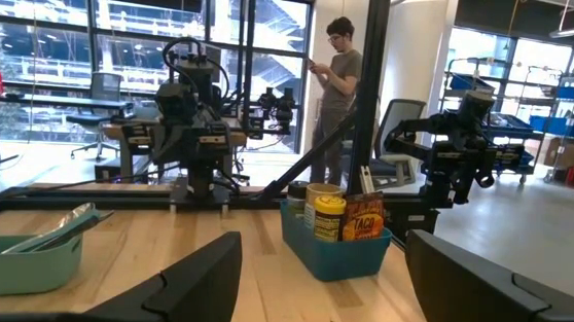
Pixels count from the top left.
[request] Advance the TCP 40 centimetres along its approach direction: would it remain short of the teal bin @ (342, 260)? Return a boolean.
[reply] False
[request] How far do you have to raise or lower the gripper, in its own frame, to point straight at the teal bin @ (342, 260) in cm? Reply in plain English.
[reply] In the gripper's frame, the teal bin @ (342, 260)'s up/down displacement from the approach line is 20 centimetres down.
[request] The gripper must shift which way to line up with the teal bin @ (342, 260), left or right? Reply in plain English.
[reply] The lateral correction needed for the teal bin @ (342, 260) is to the right.
